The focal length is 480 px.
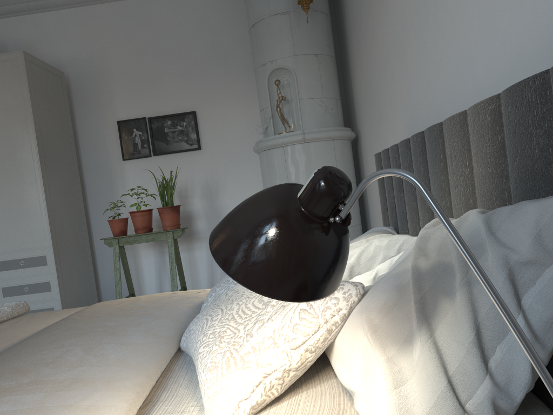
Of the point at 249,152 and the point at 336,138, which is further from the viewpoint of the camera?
the point at 249,152

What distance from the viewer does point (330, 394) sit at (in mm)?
902

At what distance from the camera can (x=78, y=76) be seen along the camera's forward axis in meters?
4.12

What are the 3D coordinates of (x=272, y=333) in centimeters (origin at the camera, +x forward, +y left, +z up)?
(89, 1, -22)

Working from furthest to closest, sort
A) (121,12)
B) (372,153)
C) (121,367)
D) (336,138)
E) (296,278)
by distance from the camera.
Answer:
(121,12), (336,138), (372,153), (121,367), (296,278)

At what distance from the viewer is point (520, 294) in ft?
2.18

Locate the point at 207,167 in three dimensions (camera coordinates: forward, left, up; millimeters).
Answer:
(4124, 598, 422)

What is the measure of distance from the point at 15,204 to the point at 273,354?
3.20m

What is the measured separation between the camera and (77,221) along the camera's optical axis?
153 inches

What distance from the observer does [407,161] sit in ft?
5.23

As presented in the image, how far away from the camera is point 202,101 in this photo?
13.4ft

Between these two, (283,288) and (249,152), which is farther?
(249,152)

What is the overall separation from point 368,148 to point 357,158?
1.92 ft

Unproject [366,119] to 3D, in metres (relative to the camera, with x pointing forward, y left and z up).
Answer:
(3.21, -0.60, 0.65)

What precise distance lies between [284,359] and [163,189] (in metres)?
2.93

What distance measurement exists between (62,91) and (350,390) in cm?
390

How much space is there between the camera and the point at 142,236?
3.66 m

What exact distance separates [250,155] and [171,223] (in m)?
0.94

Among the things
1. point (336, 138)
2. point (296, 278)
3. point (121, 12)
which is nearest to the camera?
point (296, 278)

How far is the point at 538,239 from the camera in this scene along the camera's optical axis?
0.66 m

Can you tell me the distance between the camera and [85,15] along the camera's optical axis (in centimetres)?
410

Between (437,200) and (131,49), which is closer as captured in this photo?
(437,200)

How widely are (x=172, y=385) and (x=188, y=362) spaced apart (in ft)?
0.48
